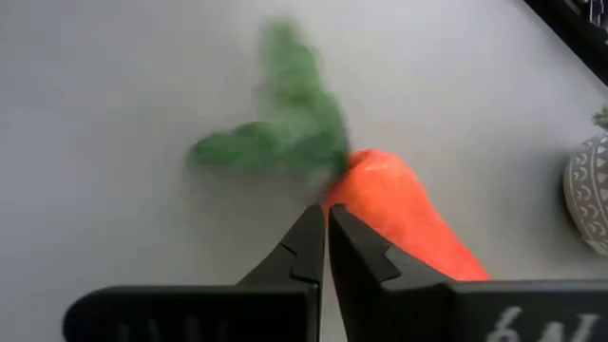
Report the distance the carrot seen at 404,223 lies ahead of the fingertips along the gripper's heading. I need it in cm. To be level with the carrot seen at 404,223, the gripper must still advance 3.1cm.
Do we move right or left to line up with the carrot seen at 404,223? Measured against the claw, the carrot seen at 404,223 lies right.
